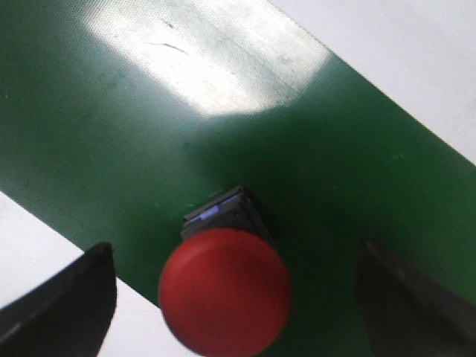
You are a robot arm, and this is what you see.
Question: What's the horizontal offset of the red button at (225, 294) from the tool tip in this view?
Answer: Left: 0.006 m.

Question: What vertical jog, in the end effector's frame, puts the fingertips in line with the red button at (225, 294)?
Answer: Down: 0.002 m.

